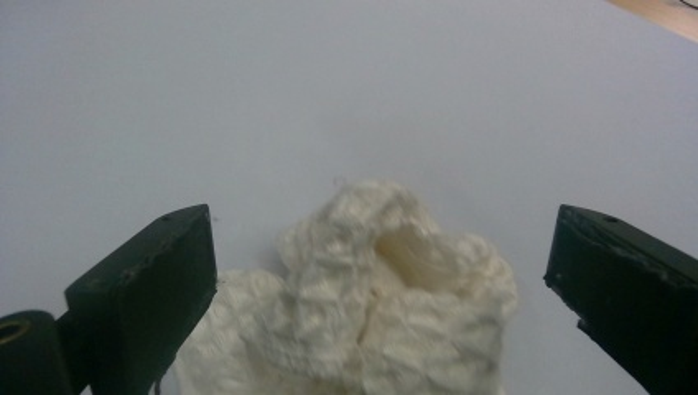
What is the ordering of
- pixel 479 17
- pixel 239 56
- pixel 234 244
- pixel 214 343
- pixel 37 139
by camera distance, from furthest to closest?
pixel 479 17 > pixel 239 56 > pixel 37 139 > pixel 234 244 > pixel 214 343

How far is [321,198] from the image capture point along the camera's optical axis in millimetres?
194

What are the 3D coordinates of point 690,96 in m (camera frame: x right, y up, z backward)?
(0.253, 0.074, -0.263)

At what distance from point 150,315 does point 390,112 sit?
0.194 metres

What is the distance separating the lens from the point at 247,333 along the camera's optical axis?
149 mm

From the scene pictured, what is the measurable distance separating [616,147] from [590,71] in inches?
2.94

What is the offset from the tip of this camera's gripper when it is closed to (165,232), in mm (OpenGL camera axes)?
(-46, -1, 39)

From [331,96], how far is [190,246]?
0.177 metres

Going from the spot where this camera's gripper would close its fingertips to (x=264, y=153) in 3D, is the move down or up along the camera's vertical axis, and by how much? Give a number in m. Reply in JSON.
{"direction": "up", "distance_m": 0.031}

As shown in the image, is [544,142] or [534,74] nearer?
[544,142]

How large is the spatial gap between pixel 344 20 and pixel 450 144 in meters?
0.137

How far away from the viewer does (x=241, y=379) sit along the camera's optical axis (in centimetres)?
14.6

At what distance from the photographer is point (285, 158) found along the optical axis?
206mm

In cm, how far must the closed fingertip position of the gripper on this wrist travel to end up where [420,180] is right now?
10.0

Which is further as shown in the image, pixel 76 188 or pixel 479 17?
pixel 479 17

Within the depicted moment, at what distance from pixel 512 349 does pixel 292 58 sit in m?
0.221

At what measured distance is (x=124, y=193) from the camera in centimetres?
18.7

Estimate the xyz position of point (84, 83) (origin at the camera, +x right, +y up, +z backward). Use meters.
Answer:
(-0.167, 0.072, -0.225)

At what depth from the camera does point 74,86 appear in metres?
0.223

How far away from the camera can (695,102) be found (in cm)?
26.0

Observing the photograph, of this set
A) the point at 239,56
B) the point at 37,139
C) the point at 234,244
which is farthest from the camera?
the point at 239,56

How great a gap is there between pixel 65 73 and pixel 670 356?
1.014 ft

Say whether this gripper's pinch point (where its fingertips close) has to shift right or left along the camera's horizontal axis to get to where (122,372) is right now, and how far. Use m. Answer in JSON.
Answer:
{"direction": "left", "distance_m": 0.046}

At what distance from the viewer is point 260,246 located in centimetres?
17.8

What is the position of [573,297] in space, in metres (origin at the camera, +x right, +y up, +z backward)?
(0.050, -0.022, -0.079)

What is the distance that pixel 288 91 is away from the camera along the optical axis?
23.4 cm

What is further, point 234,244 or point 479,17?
point 479,17
